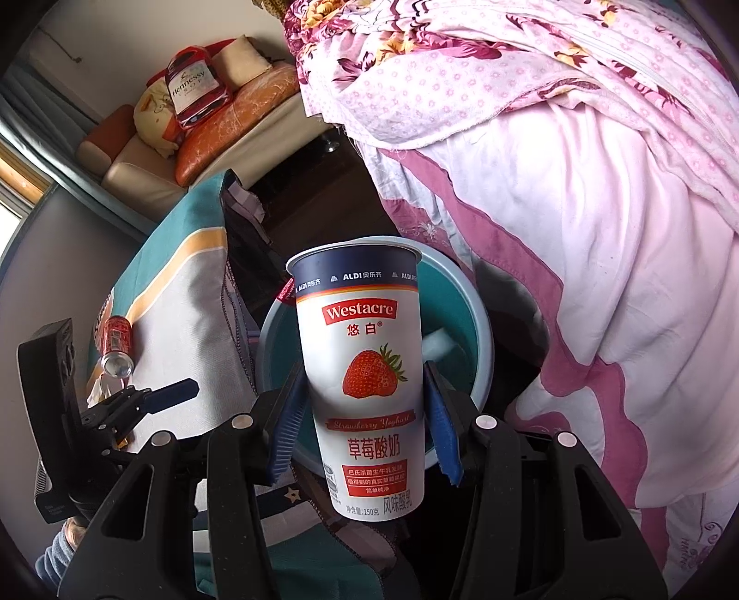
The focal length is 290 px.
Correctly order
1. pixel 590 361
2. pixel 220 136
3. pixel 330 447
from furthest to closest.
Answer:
1. pixel 220 136
2. pixel 590 361
3. pixel 330 447

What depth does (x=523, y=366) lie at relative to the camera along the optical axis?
0.362m

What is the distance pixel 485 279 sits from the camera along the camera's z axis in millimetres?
300

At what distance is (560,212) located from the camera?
128mm

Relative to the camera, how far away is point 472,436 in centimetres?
7.1

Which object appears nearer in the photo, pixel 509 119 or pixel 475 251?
pixel 509 119

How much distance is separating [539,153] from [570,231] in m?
0.049

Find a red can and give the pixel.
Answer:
(116, 344)

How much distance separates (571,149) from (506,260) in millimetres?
128

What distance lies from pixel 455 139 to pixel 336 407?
0.199 meters

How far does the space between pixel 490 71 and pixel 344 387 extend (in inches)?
8.18

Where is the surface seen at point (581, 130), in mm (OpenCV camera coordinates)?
(120, -92, 102)

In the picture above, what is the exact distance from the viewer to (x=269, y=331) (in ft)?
0.979

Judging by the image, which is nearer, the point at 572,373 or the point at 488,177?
the point at 572,373

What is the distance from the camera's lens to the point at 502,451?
0.198ft

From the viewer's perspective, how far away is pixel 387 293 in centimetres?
9.6

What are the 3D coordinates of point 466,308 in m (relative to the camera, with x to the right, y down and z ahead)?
(0.092, 0.009, 0.246)

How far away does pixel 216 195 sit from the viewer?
434 mm

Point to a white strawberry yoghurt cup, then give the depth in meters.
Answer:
(365,369), 0.091 meters
